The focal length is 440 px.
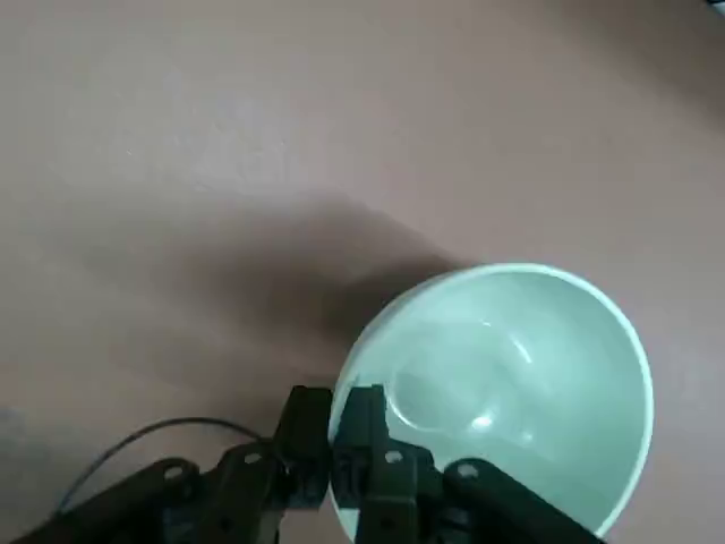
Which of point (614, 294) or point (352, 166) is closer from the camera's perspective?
point (352, 166)

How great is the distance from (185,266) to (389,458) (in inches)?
4.81

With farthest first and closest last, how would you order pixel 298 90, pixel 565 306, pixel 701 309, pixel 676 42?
1. pixel 701 309
2. pixel 676 42
3. pixel 298 90
4. pixel 565 306

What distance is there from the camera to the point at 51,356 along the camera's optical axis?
177 millimetres

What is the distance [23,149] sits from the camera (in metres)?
0.17

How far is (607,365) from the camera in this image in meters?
0.16

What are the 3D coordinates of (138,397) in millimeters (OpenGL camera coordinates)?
(-97, -51, -185)

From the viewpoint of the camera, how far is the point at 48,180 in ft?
0.56

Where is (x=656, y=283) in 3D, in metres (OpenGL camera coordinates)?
(0.151, -0.004, -0.226)

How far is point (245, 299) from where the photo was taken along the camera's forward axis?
189mm

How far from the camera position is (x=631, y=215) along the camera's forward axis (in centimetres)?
21.9

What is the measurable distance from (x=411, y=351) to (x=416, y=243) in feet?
0.17

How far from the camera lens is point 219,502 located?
8.6cm

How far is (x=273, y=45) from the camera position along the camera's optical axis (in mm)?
179

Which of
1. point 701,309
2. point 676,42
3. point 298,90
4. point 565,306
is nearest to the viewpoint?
point 565,306

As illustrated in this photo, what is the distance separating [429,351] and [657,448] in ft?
0.52

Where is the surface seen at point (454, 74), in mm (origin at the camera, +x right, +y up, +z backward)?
(39, 90, -194)

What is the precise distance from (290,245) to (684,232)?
0.662ft

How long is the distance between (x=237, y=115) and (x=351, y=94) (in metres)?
0.05

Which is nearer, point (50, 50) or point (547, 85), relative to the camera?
point (50, 50)

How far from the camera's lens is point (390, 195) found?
0.20 meters

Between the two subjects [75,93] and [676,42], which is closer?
[75,93]

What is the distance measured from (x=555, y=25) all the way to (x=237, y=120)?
0.495 ft
